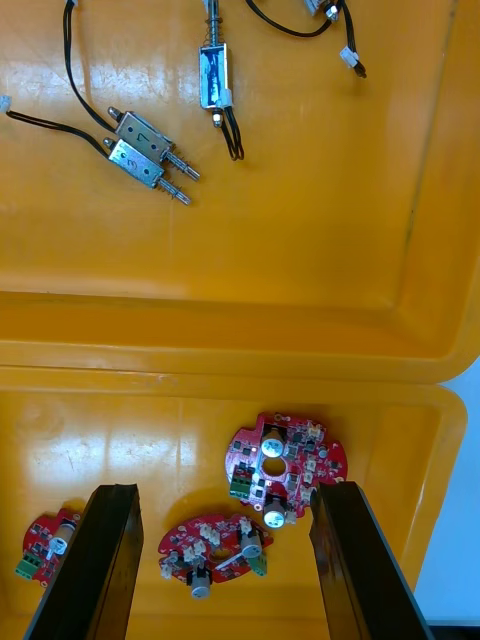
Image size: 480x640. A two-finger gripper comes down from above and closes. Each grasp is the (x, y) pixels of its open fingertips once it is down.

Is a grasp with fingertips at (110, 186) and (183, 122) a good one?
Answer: Yes

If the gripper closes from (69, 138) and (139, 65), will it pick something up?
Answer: No

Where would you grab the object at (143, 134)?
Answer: [[129, 194], [175, 119]]

